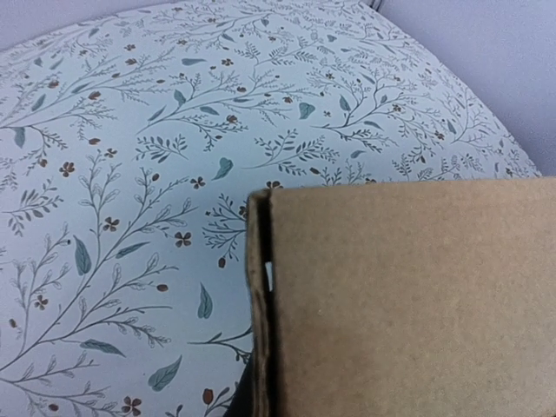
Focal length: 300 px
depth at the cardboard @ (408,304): 51 mm
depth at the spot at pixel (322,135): 318 mm
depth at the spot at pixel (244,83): 337 mm
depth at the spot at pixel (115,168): 242 mm
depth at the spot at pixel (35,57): 298 mm
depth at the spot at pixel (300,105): 336 mm
